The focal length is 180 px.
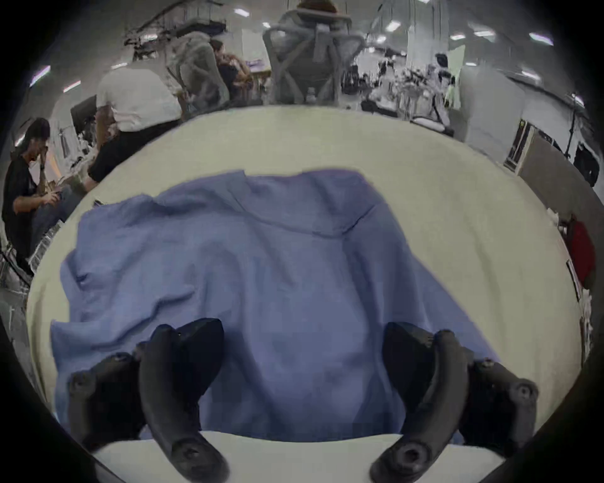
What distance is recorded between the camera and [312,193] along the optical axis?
0.152m

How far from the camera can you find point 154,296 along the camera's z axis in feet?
0.326

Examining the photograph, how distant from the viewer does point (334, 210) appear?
143 mm

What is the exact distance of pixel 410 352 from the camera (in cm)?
6.2

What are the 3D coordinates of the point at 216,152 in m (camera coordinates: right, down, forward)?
(-0.156, -0.164, 0.276)

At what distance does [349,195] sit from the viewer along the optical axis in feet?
0.470

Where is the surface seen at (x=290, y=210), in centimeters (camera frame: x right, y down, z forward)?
(-1.0, -2.6, 14.6)

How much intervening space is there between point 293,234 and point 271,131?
0.320m

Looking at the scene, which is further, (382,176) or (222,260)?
(382,176)

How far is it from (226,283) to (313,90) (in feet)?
3.454

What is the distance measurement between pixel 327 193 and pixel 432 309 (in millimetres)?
122

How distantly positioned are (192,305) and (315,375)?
0.089m

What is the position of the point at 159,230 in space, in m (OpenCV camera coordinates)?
(-0.136, -0.011, 0.135)

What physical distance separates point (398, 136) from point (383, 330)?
466 mm

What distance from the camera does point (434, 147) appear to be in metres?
0.351

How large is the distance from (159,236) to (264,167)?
15.3 cm

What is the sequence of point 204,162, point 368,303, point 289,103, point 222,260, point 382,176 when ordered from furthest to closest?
point 289,103
point 204,162
point 382,176
point 222,260
point 368,303

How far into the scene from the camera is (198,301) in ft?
0.339

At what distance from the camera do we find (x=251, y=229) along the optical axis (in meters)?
0.137

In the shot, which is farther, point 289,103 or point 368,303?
point 289,103

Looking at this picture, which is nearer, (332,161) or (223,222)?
(223,222)

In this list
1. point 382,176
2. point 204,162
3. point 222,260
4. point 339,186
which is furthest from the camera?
point 204,162

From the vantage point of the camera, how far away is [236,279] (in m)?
0.114
